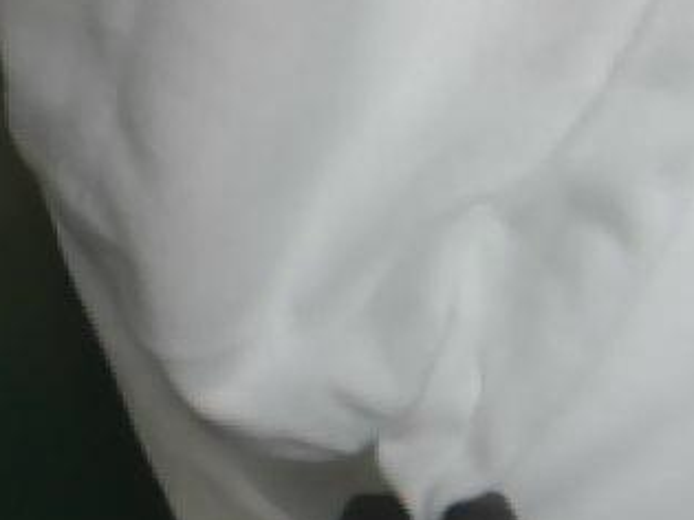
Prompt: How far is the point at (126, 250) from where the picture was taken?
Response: Estimated at 12.4 centimeters.

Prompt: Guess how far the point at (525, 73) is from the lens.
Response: Depth: 12.9 centimeters.

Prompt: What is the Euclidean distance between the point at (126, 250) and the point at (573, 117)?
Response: roughly 5.5 centimeters

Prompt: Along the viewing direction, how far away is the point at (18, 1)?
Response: Approximately 12.4 centimeters.

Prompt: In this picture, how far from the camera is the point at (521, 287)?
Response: The depth is 13.1 centimeters.

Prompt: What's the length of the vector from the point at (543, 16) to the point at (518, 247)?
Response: It's about 2.8 centimeters.

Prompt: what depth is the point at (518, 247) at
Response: Close to 13.1 centimeters.

